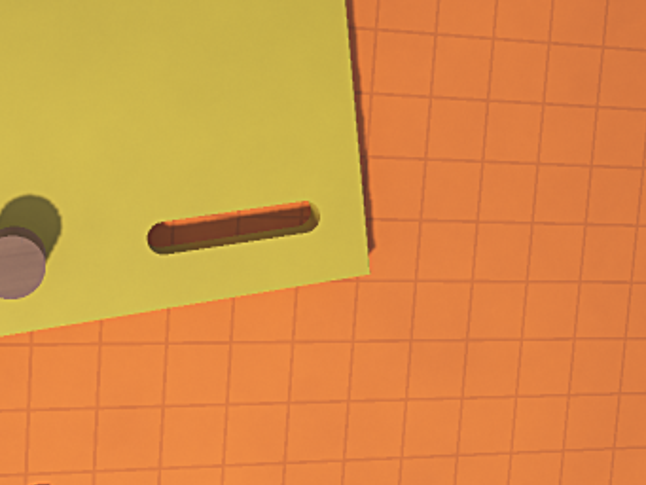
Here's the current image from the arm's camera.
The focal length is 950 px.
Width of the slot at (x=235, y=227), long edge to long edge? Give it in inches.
0.5 in
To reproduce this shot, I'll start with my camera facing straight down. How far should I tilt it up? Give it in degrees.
20°
